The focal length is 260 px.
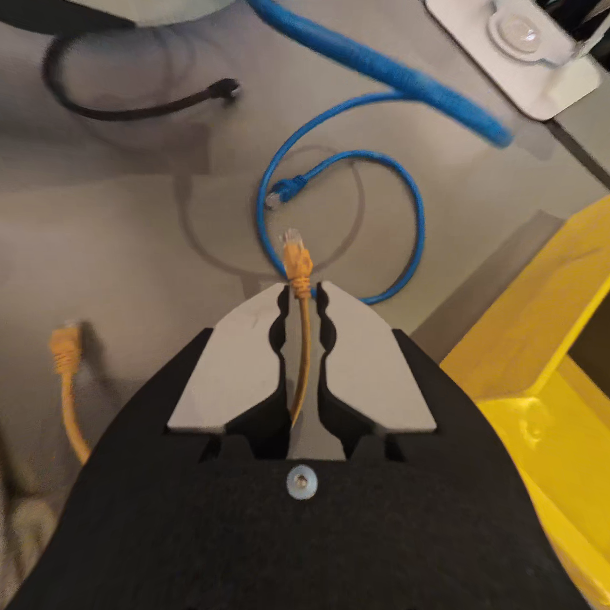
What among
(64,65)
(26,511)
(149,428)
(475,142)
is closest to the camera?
(149,428)

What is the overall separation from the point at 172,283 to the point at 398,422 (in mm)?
189

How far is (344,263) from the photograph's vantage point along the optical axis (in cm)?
22.5

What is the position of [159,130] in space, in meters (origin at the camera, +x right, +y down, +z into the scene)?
(-0.129, -0.155, 0.227)

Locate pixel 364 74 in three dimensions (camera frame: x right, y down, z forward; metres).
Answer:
(0.019, -0.074, 0.083)

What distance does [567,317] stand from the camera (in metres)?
0.130

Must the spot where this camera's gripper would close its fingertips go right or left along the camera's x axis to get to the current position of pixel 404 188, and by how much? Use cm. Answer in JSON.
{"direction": "right", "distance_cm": 10.0}

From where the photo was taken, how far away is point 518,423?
0.212m

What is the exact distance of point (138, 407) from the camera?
0.067 metres

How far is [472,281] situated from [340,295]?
7.59 inches

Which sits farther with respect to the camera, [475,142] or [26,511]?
[475,142]

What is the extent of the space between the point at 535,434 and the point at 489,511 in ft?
0.772

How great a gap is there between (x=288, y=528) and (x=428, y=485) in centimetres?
2.7

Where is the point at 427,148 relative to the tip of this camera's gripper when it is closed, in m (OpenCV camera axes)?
(0.131, -0.157, 0.129)

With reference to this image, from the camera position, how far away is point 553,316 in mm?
141

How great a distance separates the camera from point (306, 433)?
187 mm

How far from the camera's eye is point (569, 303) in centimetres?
14.0

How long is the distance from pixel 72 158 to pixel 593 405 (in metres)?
0.492

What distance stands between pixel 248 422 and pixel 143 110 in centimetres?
28.1

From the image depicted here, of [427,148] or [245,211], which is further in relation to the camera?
[427,148]

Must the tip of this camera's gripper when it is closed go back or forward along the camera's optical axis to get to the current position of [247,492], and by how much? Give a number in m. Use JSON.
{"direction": "back", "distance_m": 0.096}

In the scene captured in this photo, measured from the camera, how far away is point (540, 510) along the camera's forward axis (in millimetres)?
148

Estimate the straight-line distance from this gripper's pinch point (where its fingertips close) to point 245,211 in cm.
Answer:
11.8

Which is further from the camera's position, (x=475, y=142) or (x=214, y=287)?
(x=475, y=142)

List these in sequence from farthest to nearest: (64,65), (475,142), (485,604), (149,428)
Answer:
1. (475,142)
2. (64,65)
3. (149,428)
4. (485,604)

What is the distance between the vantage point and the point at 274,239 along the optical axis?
22.0 cm

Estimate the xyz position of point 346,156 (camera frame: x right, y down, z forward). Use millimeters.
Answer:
(39, -141, 244)
